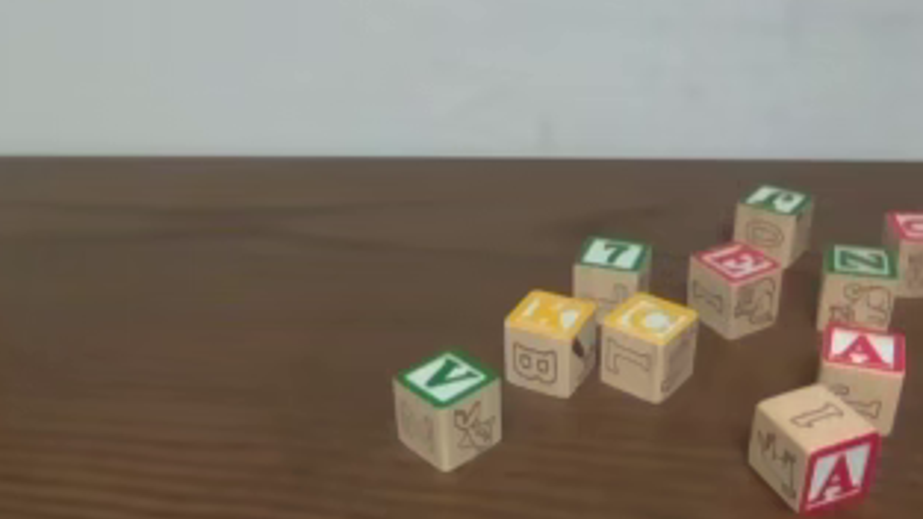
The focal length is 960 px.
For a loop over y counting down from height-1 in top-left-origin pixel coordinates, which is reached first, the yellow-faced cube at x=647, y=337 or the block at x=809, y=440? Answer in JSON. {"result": "the block"}
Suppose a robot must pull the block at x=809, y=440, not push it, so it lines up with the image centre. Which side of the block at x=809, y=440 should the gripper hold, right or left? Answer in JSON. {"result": "left"}
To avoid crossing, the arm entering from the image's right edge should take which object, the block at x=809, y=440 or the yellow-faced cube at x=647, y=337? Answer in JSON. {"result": "the block"}
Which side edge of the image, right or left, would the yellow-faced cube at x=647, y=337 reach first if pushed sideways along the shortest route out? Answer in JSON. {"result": "right"}
